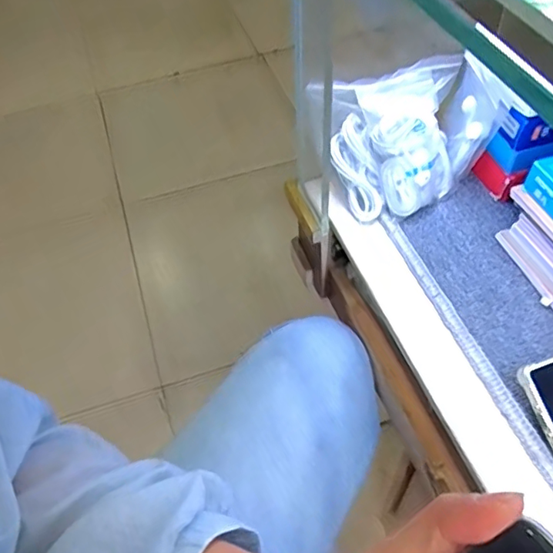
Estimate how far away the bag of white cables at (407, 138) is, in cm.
52.6
